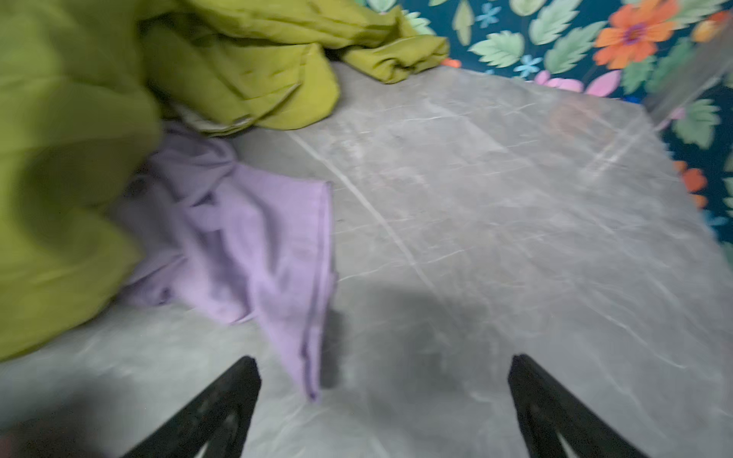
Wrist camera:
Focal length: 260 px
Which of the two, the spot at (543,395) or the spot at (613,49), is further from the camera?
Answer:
the spot at (613,49)
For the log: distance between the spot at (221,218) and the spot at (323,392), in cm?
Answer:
around 14.5 cm
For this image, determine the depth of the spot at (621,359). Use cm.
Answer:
around 20.4 cm
